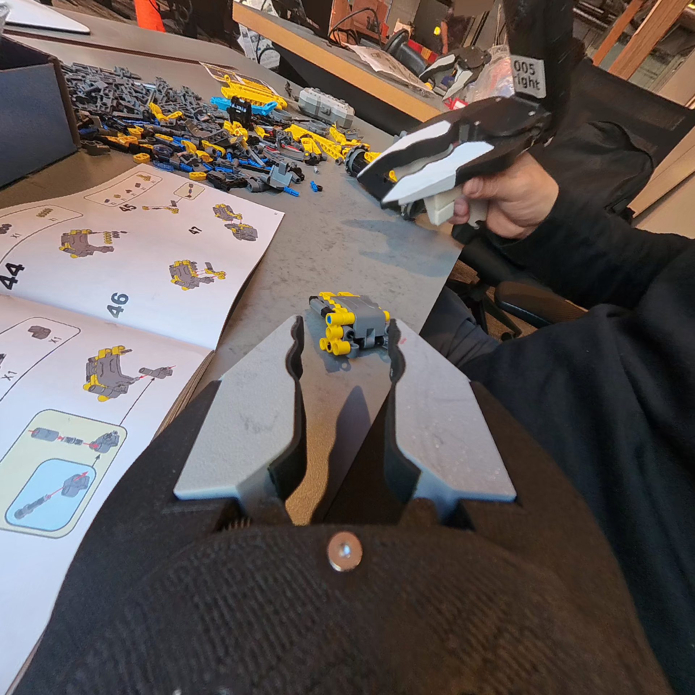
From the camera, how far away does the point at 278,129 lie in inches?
17.11

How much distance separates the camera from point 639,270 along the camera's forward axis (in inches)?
12.19

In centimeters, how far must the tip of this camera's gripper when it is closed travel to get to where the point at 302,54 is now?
85.3

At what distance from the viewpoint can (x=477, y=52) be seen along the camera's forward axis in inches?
30.06

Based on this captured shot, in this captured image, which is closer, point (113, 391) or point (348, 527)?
point (348, 527)

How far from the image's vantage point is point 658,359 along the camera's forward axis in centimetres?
16.9

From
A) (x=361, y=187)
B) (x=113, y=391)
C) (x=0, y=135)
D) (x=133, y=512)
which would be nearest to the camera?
(x=133, y=512)

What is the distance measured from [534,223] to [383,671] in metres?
0.379

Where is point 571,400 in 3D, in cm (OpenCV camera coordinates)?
(13.4, 3.1, 17.4)

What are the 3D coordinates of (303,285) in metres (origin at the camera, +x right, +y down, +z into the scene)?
(-0.033, -0.047, 0.220)

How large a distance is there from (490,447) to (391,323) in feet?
0.221

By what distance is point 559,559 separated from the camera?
5.2 cm

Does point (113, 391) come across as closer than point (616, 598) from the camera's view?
No

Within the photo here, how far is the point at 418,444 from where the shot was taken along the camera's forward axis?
7.3 cm

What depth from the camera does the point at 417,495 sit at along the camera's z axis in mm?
69

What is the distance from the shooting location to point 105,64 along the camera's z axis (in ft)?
1.249

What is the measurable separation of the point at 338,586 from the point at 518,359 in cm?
22.7

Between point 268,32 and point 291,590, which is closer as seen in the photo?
point 291,590

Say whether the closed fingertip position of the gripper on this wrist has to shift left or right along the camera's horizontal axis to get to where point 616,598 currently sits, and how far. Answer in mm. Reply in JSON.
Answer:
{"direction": "right", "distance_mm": 44}

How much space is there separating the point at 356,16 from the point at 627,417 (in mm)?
3992

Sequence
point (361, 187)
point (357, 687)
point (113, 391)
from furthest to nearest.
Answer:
1. point (361, 187)
2. point (113, 391)
3. point (357, 687)

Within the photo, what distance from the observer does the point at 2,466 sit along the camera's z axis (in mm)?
93

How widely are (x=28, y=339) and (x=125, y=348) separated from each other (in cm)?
3.1

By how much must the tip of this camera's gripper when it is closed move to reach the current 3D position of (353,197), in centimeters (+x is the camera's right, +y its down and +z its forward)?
(0.8, -17.3, 21.3)

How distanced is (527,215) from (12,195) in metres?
0.414

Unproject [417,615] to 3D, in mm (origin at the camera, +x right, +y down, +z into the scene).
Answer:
(10, 40, 43)

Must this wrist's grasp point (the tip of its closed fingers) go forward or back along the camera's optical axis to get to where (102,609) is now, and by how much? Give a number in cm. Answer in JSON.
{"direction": "back", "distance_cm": 10.6}
